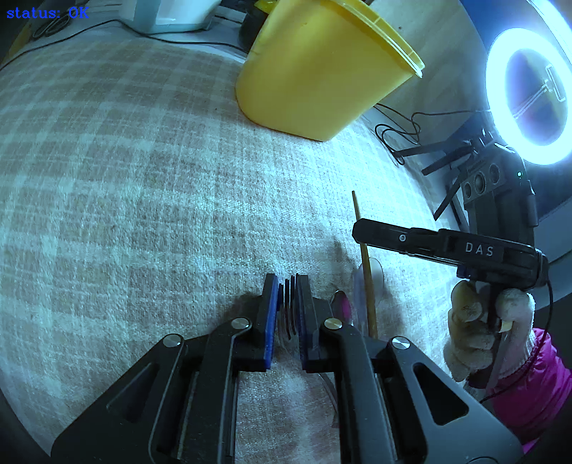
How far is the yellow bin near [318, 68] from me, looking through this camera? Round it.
13 centimeters
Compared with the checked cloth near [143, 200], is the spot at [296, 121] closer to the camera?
nope
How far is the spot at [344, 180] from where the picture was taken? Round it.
23 centimeters
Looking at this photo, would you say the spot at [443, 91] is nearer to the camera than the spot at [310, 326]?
nope
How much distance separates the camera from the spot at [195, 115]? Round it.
16 centimeters
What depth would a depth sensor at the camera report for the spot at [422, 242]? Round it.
13 centimeters
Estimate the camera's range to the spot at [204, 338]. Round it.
7 centimeters
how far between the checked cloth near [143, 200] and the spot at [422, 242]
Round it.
18 centimeters
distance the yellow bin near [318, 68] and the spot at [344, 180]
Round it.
12 centimeters
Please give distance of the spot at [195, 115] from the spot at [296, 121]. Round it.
9 centimeters
